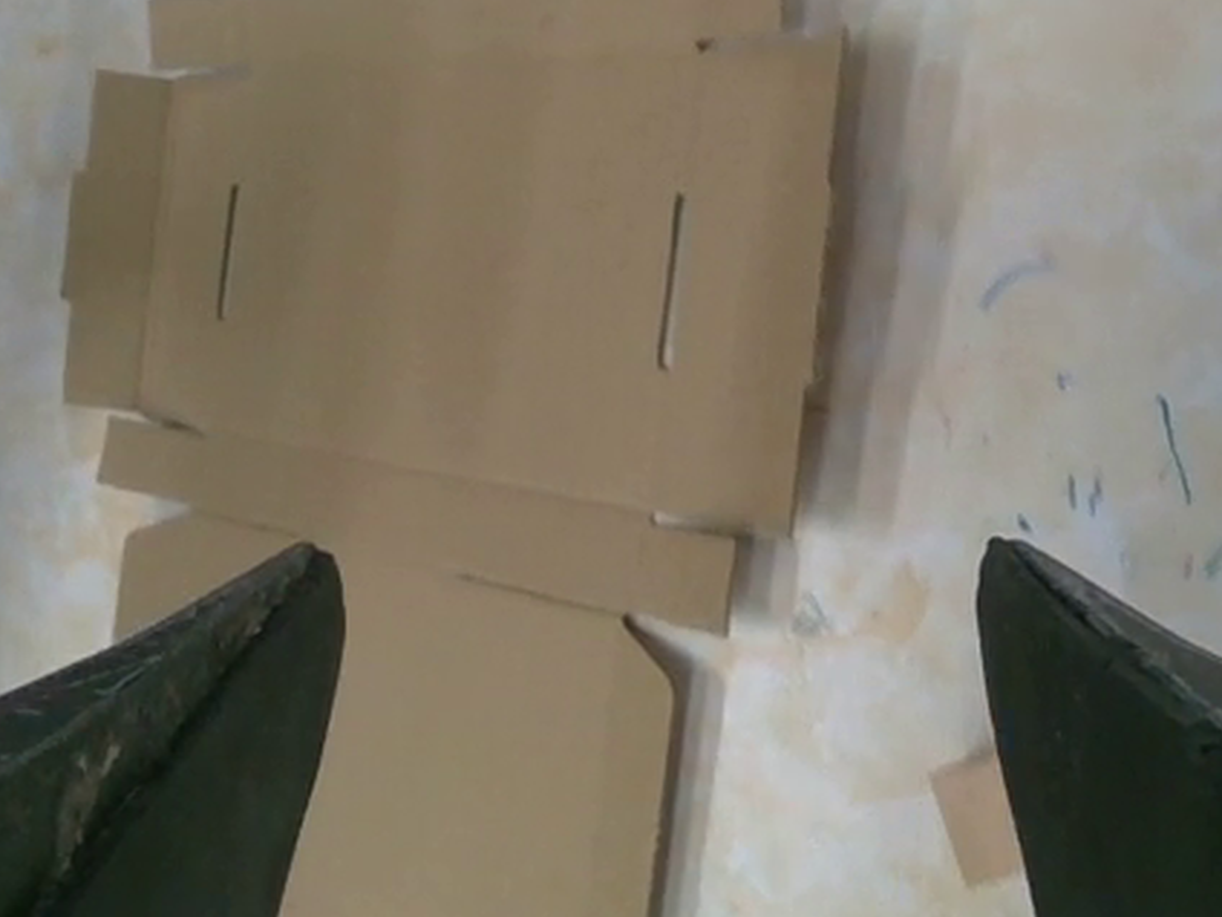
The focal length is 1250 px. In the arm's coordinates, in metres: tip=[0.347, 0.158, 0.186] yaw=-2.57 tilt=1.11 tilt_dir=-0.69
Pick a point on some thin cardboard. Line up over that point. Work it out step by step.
Thin cardboard: pixel (474, 860)
Going straight down, the gripper lands at: (1044, 576)
Gap right in the picture ≈ -0.176 m
Gap up in the picture ≈ -0.085 m
Picture right, in the arm's axes = (cos(yaw), sin(yaw)) = (cos(-2.57), sin(-2.57)) = (-0.841, -0.541)
Picture up, in the arm's axes = (-sin(yaw), cos(yaw)) = (0.541, -0.841)
Move = gap right × picture right + gap up × picture up = -0.176 × (-0.841, -0.541) + (-0.085) × (0.541, -0.841) = (0.102, 0.167) m
Target = tip + move = (0.347, 0.158) + (0.102, 0.167) = (0.449, 0.325) m
Distance to move = √(0.102² + 0.167²) = 0.196 m
Lined up before the move (within 0.02 m)? 0.196 ≥ 0.02, so no
